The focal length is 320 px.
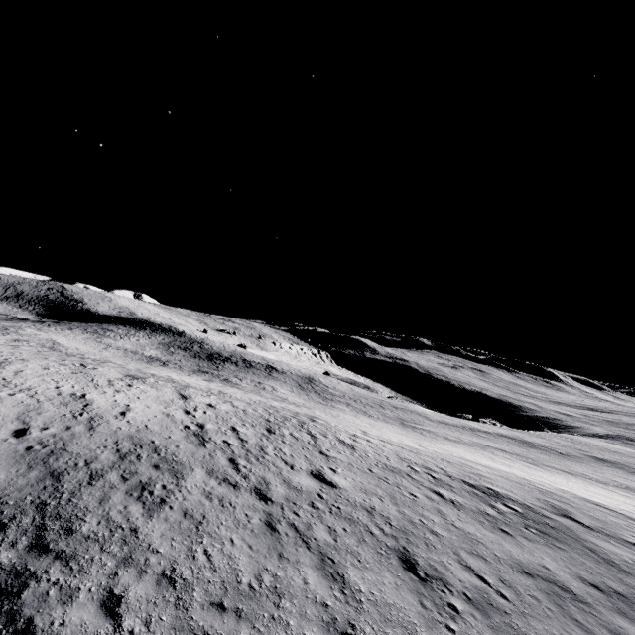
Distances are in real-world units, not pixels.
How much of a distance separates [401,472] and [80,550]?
13.3m

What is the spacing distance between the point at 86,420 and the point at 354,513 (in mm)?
11396

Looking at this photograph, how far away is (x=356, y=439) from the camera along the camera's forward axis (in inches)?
830

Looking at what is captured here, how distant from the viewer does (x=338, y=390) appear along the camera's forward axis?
63.2 meters

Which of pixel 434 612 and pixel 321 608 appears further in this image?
pixel 434 612

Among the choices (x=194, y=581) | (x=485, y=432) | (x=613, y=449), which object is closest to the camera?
(x=194, y=581)

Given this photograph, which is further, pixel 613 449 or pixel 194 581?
pixel 613 449

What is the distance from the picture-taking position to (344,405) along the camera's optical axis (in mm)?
50156

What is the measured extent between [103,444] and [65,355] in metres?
32.5

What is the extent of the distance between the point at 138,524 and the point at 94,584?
6.19 ft

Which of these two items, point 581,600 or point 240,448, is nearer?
point 581,600

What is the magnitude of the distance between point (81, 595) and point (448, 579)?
8763 mm

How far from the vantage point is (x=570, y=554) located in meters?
11.4

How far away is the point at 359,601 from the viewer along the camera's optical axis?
291 inches

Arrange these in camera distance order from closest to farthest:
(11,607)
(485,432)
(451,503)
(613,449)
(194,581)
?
(11,607) → (194,581) → (451,503) → (485,432) → (613,449)

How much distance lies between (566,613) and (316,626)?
23.1 feet

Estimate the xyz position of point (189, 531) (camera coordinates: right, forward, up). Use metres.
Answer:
(-3.41, 8.41, -5.67)

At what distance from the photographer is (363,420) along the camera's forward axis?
39.1 m

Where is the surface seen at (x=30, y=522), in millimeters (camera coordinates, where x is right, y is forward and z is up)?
(-6842, 7562, -4880)

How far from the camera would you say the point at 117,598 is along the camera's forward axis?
6.20m

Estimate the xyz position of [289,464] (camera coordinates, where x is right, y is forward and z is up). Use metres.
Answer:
(-1.22, 13.69, -6.35)

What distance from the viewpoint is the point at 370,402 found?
57.8 m

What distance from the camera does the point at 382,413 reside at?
49.5 meters
